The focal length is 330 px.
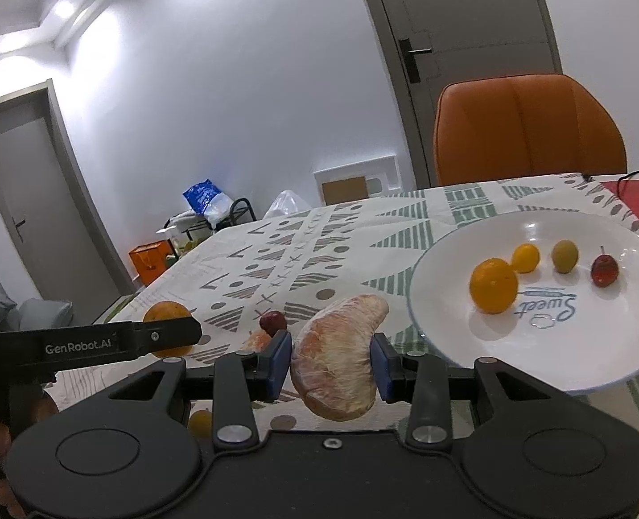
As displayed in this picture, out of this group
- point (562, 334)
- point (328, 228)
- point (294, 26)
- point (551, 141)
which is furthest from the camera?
point (294, 26)

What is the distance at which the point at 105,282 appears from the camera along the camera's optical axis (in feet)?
7.97

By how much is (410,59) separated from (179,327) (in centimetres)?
162.1

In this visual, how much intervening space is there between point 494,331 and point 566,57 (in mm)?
1624

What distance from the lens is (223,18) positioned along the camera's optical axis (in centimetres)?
145.9

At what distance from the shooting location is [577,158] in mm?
556

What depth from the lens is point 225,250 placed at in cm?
53.2

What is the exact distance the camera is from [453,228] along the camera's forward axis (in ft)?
1.16

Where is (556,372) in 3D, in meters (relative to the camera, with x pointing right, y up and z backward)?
(0.140, -0.068, -0.153)

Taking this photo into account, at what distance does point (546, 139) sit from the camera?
587 millimetres

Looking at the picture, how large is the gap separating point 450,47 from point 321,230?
1378 millimetres

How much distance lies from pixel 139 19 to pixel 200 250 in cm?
211.5

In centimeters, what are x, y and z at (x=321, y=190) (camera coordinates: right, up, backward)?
(1.1, 37.3, -177.9)

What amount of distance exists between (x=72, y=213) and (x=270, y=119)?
6.077ft

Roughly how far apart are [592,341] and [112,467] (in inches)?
9.58

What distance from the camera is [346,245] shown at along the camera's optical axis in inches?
15.66

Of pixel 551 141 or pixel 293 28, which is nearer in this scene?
pixel 551 141

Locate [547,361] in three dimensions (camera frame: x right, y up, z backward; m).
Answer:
(0.141, -0.064, -0.165)

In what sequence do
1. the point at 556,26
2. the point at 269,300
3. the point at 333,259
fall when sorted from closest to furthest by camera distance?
the point at 269,300, the point at 333,259, the point at 556,26

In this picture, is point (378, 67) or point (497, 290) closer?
point (497, 290)

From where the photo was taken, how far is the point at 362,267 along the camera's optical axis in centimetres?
34.1

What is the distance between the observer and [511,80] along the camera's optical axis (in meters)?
0.61

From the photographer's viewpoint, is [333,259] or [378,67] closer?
[333,259]
